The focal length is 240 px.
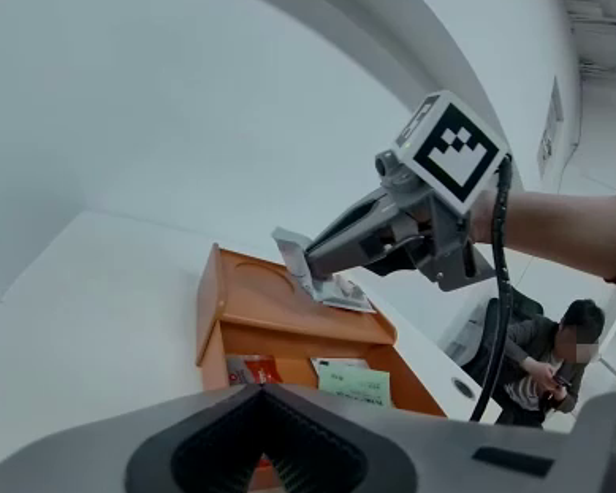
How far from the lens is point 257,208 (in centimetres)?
59.0

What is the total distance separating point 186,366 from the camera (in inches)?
7.78

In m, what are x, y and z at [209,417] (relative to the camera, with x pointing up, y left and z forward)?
(-0.057, 0.031, 0.063)

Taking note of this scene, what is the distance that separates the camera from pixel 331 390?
0.803ft

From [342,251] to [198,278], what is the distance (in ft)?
0.852

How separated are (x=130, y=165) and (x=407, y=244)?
1.691 ft

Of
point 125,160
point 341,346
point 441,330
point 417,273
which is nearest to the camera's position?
point 341,346

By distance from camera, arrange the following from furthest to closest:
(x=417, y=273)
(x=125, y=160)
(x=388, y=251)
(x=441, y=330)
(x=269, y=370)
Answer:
(x=441, y=330) > (x=417, y=273) > (x=125, y=160) > (x=269, y=370) > (x=388, y=251)

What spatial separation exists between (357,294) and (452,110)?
25.5 cm

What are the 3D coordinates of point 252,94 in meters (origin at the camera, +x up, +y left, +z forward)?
(0.341, 0.110, 0.479)

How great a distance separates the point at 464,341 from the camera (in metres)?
1.673

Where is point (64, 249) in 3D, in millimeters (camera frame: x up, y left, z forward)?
(4, 346, 236)

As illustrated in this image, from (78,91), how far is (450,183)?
1.971 feet

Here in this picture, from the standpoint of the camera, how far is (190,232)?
0.513 metres

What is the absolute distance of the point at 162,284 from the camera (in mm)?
294

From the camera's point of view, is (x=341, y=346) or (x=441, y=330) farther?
(x=441, y=330)

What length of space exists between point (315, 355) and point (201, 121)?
494 mm

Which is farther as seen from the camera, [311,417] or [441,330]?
[441,330]

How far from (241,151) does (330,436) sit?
1.822 ft

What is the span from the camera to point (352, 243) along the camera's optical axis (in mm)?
201

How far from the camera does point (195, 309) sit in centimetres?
28.4

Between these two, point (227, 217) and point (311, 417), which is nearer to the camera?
point (311, 417)

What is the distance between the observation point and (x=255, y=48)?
0.441 meters
